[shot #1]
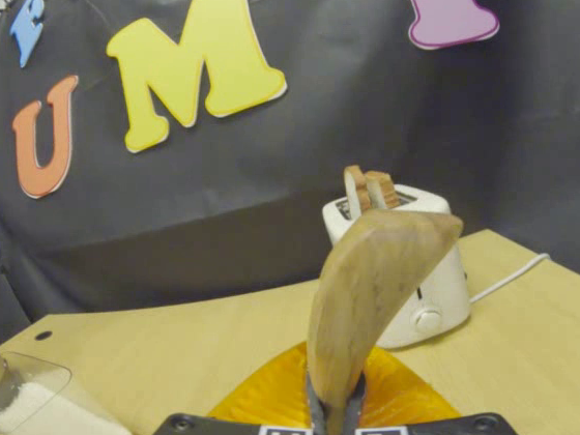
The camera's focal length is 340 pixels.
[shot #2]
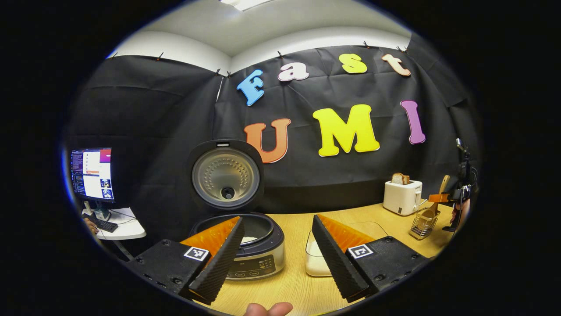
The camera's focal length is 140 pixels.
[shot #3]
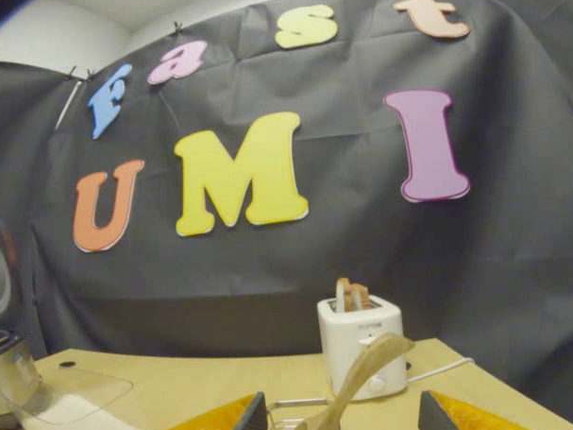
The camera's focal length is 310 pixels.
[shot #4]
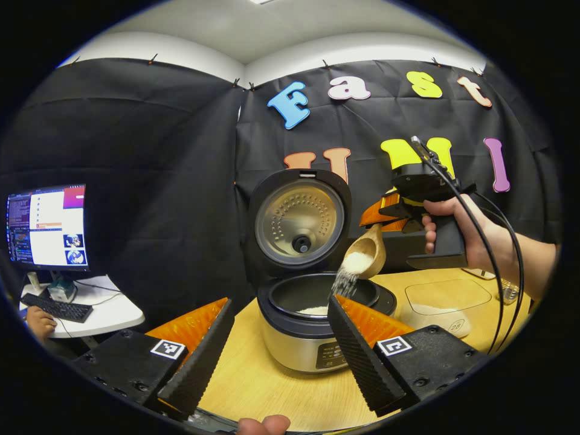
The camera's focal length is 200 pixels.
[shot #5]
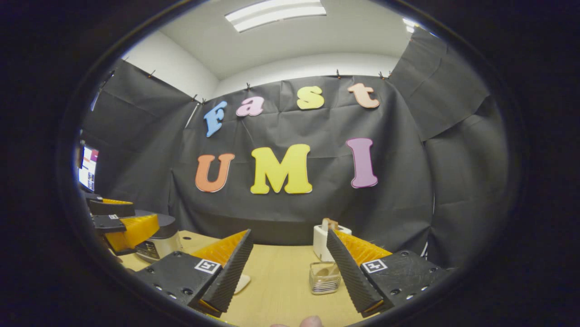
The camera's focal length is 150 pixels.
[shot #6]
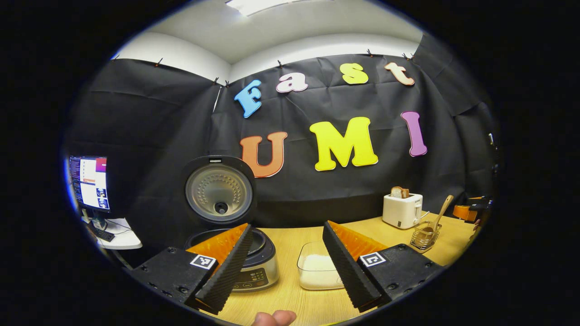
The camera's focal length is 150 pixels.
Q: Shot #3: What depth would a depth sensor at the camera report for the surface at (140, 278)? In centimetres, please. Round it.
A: 78
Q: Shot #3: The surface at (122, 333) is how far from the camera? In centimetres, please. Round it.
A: 78
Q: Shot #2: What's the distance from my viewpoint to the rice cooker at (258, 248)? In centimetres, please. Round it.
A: 20
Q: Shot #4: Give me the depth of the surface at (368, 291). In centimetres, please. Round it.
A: 31
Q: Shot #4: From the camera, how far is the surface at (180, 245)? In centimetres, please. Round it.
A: 75
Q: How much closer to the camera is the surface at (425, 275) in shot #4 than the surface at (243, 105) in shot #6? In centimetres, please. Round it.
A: 35
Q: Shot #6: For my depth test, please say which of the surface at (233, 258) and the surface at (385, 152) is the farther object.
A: surface at (385, 152)
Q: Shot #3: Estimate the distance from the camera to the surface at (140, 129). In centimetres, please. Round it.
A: 92
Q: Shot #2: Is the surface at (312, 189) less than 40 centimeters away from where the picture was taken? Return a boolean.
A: False
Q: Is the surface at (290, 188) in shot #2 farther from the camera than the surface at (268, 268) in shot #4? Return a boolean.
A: True
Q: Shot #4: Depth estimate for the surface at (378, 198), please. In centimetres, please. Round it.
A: 73
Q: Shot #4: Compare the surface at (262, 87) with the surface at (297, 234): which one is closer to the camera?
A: surface at (297, 234)
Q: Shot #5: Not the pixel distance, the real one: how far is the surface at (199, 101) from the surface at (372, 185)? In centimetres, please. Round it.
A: 180
